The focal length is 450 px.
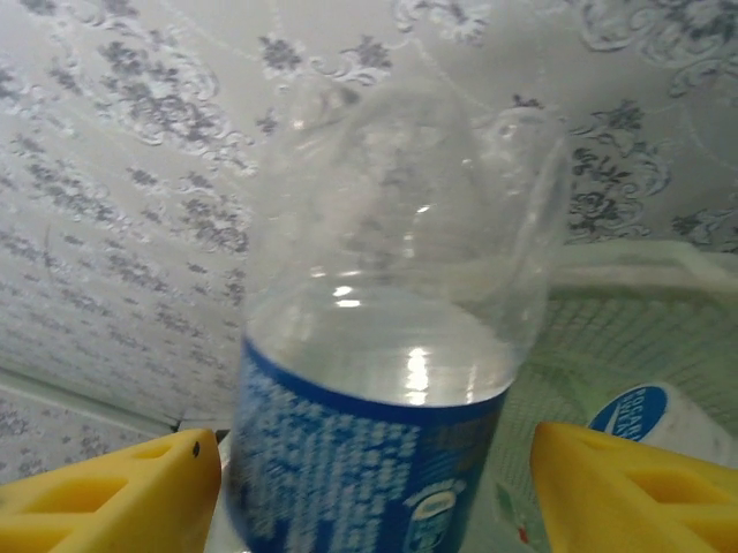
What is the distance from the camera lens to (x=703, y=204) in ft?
0.56

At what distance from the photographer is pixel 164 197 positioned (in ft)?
0.79

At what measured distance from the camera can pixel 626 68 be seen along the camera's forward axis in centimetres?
13.5

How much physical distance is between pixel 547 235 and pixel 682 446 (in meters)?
0.12

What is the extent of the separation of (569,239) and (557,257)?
0.01 metres

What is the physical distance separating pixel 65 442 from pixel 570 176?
2.819 feet

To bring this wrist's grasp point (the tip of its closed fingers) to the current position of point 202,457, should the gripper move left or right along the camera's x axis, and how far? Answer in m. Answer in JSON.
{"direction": "left", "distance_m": 0.033}

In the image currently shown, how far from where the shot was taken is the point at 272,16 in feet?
0.47

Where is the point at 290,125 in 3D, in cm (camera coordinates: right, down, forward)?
(-3.2, -6.1, 18.0)

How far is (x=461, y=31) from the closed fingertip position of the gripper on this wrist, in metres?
0.12

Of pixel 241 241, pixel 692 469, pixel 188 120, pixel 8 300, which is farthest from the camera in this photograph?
pixel 8 300

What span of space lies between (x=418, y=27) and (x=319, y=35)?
1.26 inches

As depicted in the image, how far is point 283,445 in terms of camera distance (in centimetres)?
7.8

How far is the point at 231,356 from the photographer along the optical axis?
0.45 metres

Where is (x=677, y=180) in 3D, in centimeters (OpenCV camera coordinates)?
(11.3, -3.6, 16.5)

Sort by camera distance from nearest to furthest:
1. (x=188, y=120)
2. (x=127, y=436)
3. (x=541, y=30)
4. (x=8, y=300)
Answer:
1. (x=541, y=30)
2. (x=188, y=120)
3. (x=8, y=300)
4. (x=127, y=436)

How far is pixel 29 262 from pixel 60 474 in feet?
1.17

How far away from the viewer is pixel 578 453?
0.246ft

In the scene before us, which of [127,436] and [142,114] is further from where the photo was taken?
[127,436]

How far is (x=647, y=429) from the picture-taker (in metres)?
0.10

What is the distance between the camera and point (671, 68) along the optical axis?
132 millimetres

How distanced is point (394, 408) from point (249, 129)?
15.0cm

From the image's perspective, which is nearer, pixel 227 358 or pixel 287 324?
pixel 287 324

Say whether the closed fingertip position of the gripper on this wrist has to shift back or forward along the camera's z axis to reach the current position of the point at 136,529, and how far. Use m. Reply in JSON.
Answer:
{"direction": "back", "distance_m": 0.030}

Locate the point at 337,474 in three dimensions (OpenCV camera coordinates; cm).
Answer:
(-0.6, 3.3, 7.5)

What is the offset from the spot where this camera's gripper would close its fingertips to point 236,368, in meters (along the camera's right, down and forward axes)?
(-0.143, 0.062, 0.386)

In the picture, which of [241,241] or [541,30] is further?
[241,241]
